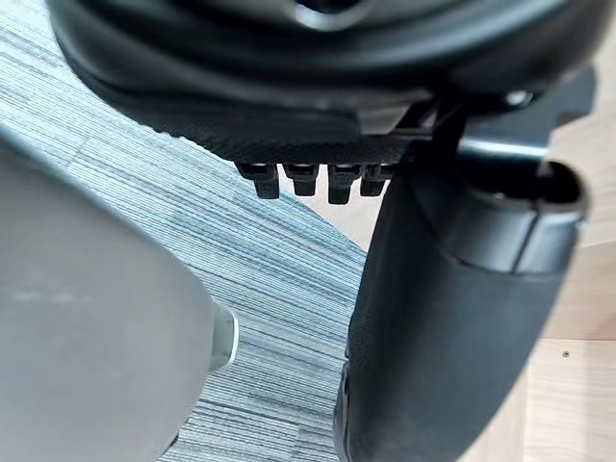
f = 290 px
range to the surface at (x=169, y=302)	112 millimetres
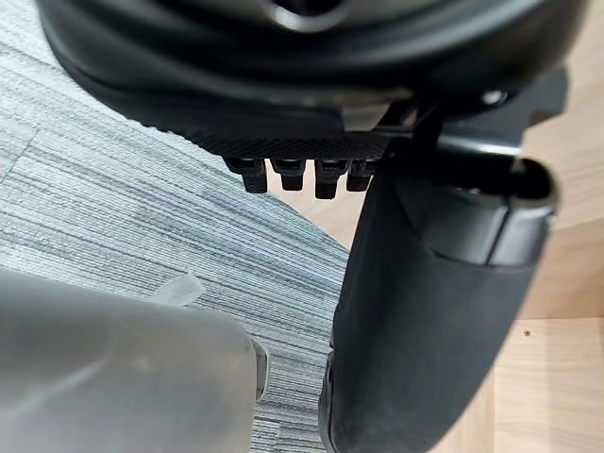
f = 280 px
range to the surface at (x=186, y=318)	110 millimetres
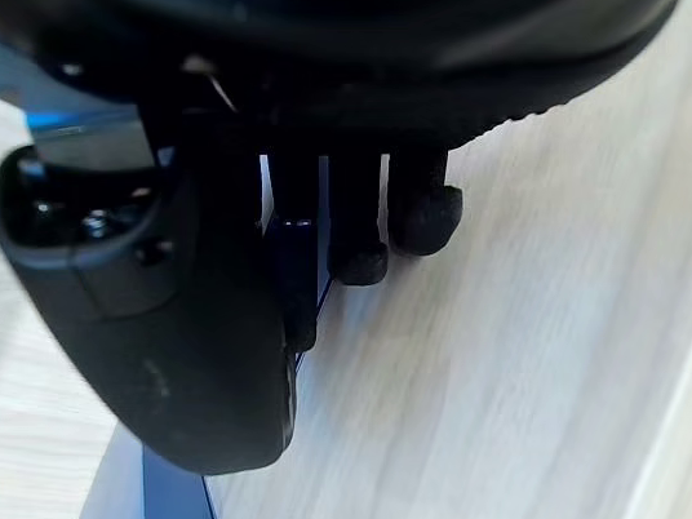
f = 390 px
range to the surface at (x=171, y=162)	51 millimetres
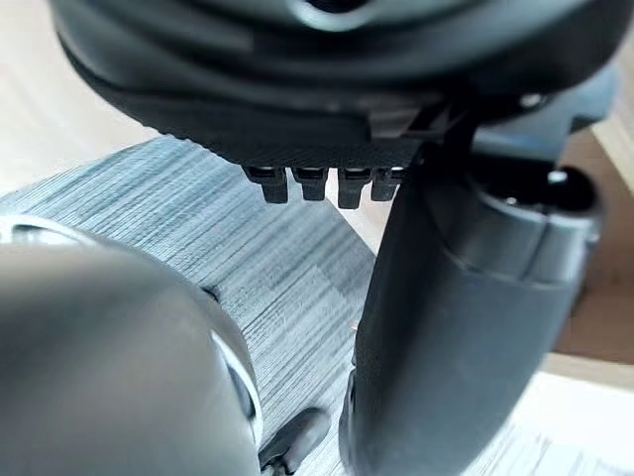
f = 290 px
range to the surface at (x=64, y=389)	66 millimetres
